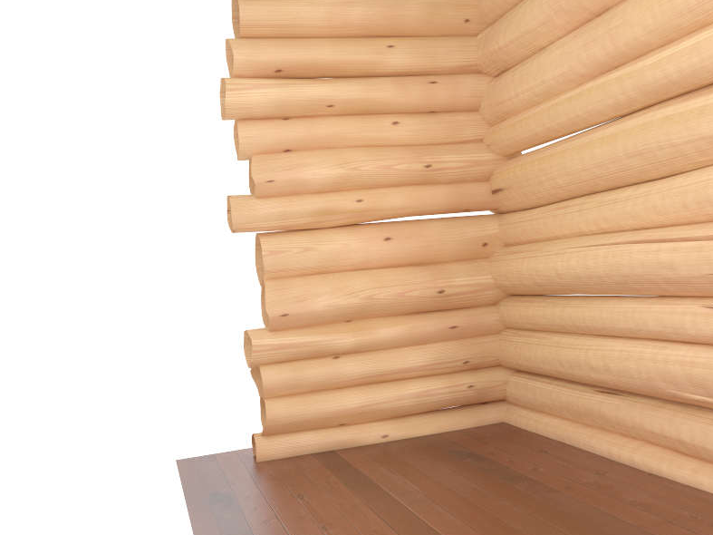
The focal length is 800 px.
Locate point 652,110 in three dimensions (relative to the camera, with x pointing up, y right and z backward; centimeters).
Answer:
(103, 195, -523)

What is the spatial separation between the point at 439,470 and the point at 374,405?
4.24 feet

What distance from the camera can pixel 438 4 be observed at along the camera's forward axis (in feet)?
24.1

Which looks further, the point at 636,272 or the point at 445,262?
the point at 445,262

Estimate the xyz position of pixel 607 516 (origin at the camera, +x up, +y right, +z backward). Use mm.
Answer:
(-1429, 1441, -4527)

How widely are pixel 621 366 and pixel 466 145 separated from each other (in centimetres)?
279

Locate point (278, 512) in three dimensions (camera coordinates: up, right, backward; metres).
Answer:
(-1.63, -0.52, -5.34)

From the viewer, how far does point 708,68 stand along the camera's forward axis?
4576mm

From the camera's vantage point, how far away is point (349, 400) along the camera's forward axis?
23.3 feet

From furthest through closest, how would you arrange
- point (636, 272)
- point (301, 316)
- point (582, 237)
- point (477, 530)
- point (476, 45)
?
point (476, 45) → point (301, 316) → point (582, 237) → point (636, 272) → point (477, 530)

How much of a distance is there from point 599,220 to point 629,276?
2.28ft

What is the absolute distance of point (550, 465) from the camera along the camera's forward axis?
5.76 meters

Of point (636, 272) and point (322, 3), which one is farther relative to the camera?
point (322, 3)

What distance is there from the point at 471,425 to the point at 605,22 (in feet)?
12.3

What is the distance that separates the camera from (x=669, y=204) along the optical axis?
16.7 ft

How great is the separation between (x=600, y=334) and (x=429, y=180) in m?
2.24

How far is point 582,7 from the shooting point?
580cm

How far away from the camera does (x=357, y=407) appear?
711cm

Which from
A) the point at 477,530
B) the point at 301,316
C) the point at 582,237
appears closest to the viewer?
the point at 477,530

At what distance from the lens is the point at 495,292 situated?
744 cm

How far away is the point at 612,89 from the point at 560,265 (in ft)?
4.53

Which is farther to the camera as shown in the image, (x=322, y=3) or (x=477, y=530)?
(x=322, y=3)

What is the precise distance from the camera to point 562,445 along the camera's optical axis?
631 centimetres
